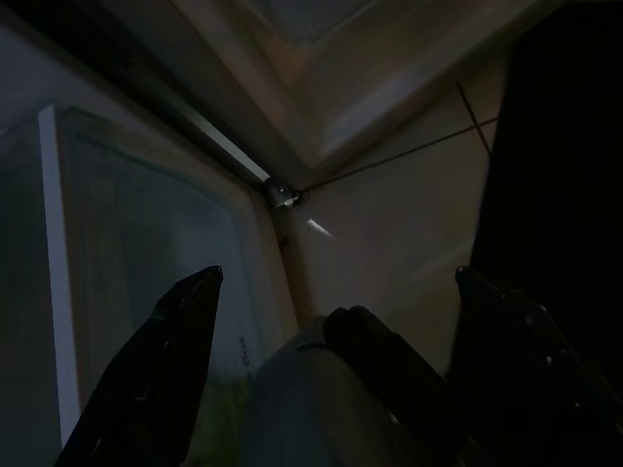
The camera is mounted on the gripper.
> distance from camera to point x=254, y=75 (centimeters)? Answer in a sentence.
Point x=254, y=75 appears at a camera distance of 29.4 cm.
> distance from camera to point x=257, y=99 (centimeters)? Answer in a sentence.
Point x=257, y=99 appears at a camera distance of 31.5 cm.
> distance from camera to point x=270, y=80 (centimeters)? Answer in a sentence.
Point x=270, y=80 appears at a camera distance of 31.8 cm.
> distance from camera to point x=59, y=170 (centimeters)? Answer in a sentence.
Point x=59, y=170 appears at a camera distance of 22.1 cm.
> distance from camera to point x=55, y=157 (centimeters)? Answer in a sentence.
Point x=55, y=157 appears at a camera distance of 22.3 cm.
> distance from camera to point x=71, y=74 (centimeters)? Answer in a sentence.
Point x=71, y=74 appears at a camera distance of 22.6 cm.
